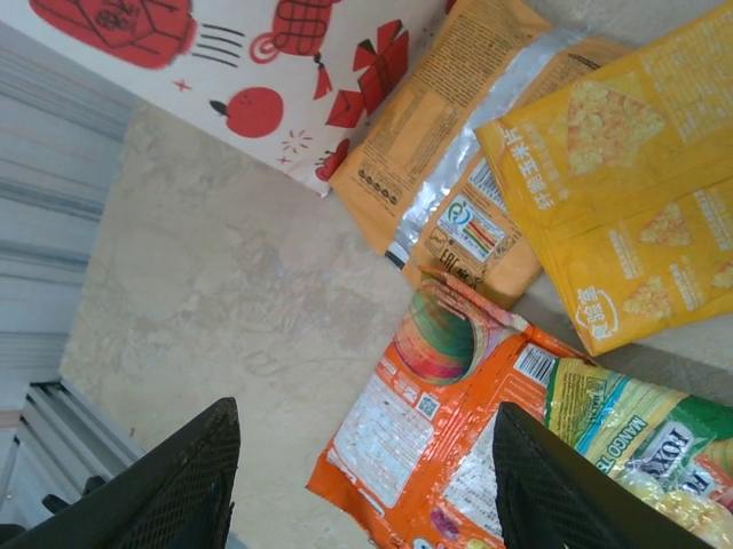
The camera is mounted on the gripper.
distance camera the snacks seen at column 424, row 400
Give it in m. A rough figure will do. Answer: approximately 0.25 meters
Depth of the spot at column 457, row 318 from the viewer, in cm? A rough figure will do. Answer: approximately 26 centimeters
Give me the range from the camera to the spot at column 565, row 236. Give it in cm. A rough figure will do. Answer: approximately 23 centimeters
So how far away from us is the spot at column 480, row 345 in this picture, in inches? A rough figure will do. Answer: approximately 10 inches
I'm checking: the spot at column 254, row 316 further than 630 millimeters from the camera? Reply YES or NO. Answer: NO
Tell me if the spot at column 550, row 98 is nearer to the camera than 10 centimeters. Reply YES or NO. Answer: NO
